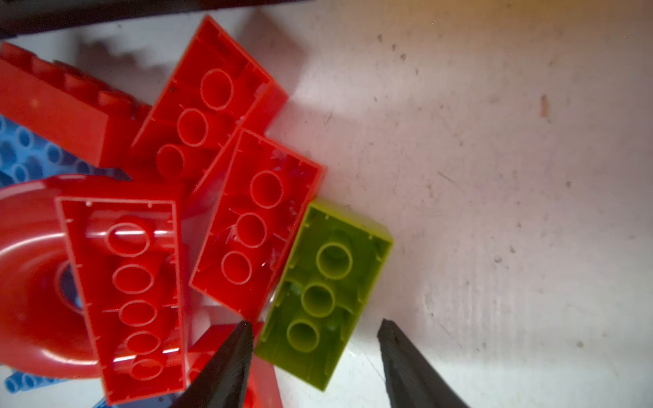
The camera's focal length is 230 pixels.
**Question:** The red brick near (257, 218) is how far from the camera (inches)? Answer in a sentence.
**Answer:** The estimated depth of the red brick near (257, 218) from the camera is 3.7 inches.

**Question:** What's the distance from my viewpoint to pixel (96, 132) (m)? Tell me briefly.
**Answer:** Pixel (96, 132) is at a depth of 0.091 meters.

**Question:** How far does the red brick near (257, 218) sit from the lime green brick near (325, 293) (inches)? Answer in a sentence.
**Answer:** The 3D distance between the lime green brick near (325, 293) and the red brick near (257, 218) comes to 1.6 inches.

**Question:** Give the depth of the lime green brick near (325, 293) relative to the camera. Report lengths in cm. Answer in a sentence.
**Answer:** The camera sees the lime green brick near (325, 293) at a depth of 9.6 centimeters.

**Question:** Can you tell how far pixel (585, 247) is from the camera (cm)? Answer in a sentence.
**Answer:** In this image, the depth of pixel (585, 247) is roughly 9.0 centimeters.

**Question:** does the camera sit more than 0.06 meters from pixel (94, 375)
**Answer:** yes

